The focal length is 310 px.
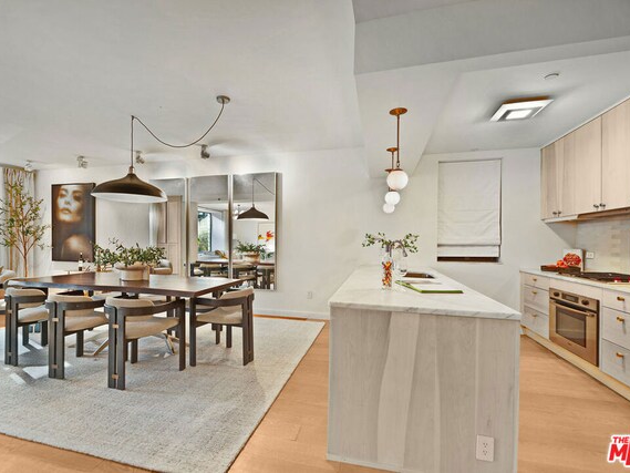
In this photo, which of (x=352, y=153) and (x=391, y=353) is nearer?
(x=391, y=353)

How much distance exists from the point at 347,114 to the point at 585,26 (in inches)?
84.7

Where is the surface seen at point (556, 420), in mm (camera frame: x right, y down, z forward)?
(1664, 1271, 2183)

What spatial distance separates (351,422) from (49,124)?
184 inches

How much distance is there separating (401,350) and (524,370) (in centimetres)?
221

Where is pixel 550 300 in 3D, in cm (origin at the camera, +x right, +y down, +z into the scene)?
(257, 70, 344)

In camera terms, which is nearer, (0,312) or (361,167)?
(0,312)

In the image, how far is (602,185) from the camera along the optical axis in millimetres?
2997

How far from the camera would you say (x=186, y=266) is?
5.30 metres

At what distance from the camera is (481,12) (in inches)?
65.2

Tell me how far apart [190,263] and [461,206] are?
4.42 m

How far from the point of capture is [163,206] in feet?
17.7

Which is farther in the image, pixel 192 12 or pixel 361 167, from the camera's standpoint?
pixel 361 167

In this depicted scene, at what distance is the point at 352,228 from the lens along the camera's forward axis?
4.73 m

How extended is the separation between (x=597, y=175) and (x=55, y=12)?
456cm

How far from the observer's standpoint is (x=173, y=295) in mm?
2667

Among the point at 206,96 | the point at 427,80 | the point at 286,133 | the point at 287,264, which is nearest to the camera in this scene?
the point at 427,80

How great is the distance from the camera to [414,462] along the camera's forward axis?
1.62 metres

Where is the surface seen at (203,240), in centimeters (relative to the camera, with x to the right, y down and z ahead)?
(-193, 8, 526)

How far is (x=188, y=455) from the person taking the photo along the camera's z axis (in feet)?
5.61

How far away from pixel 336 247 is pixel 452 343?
3236 millimetres

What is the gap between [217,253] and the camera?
5.19 m

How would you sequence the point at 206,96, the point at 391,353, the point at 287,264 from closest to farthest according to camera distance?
the point at 391,353 → the point at 206,96 → the point at 287,264
